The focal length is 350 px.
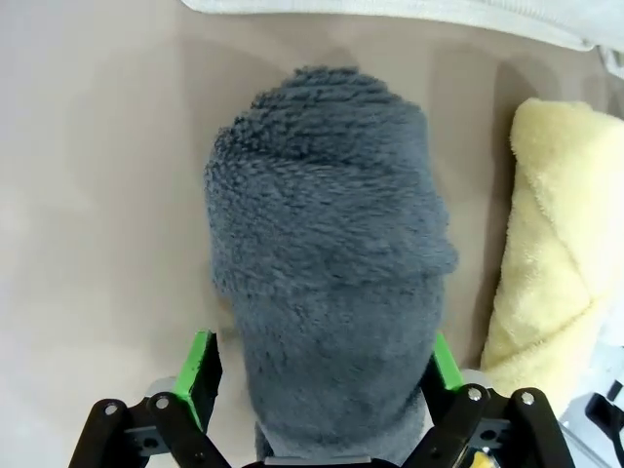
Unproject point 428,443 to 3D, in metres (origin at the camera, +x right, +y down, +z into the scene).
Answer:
(0.029, 0.051, 0.075)

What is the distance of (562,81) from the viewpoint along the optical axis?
189 millimetres

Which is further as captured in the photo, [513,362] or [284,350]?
[513,362]

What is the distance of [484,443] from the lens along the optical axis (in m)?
0.086

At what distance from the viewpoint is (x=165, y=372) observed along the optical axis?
160mm

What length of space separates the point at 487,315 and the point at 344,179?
0.194m

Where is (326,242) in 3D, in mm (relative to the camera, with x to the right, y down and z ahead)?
(4, 1, 95)

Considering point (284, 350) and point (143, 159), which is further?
point (143, 159)

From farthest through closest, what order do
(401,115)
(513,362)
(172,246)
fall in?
(513,362) → (172,246) → (401,115)

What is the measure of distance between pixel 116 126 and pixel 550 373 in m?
0.265

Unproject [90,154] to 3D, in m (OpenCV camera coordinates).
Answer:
(-0.088, -0.034, 0.118)

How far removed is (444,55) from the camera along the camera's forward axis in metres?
0.154

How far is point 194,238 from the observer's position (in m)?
0.144

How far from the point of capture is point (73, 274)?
0.129m

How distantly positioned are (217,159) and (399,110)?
0.056 meters

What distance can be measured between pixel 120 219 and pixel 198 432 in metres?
0.091

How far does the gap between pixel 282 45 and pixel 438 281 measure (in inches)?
4.29

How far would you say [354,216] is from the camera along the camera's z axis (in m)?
0.094

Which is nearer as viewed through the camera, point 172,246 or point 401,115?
point 401,115

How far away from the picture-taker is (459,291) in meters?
0.211

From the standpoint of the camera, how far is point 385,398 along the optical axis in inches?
4.20

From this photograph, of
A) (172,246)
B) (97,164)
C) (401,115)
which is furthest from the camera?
(172,246)
